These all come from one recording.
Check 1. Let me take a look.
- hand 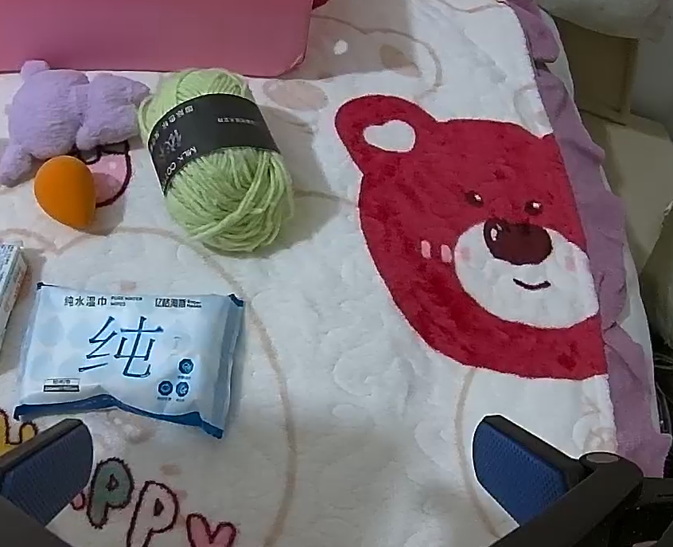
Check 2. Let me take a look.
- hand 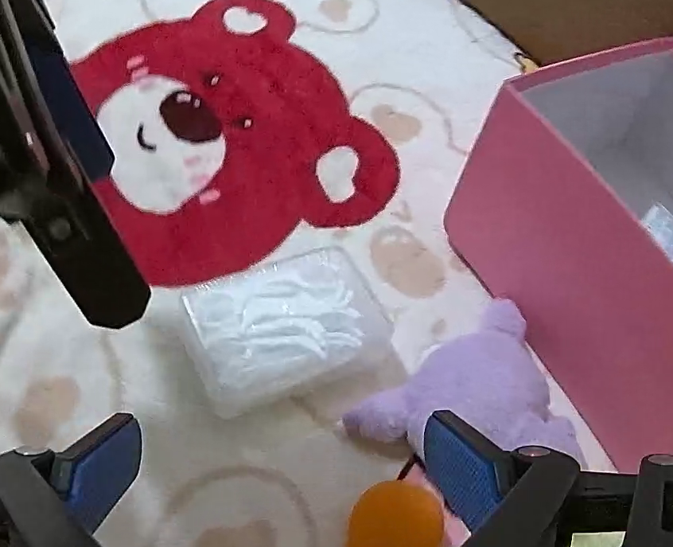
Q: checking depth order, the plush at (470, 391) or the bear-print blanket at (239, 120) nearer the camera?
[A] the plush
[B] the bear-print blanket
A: A
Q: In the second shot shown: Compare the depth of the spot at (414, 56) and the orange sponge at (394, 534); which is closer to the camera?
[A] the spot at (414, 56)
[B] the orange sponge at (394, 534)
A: B
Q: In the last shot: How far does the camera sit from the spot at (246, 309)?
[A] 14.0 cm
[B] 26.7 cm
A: B
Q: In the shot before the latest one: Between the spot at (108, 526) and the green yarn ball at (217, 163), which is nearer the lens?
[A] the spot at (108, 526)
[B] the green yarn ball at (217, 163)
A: A
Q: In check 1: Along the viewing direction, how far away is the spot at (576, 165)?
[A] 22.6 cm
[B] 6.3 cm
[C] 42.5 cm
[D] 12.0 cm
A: C
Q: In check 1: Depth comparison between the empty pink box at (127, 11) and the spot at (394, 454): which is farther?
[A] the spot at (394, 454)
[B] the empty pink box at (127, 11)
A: B
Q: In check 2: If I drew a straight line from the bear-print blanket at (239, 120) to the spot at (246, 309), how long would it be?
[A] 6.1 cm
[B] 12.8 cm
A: B
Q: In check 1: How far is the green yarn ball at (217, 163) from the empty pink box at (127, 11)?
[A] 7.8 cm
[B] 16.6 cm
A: B
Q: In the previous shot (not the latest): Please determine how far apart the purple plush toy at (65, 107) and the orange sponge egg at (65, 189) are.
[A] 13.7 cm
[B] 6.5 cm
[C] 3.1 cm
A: B
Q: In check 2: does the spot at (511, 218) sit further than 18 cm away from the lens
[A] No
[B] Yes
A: B
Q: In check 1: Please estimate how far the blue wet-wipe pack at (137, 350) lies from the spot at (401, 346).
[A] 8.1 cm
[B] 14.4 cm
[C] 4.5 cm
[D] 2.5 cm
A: B
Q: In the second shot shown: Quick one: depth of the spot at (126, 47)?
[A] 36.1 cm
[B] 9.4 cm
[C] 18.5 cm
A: A
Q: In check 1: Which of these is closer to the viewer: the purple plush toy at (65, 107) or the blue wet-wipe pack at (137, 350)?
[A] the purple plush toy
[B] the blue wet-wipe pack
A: B
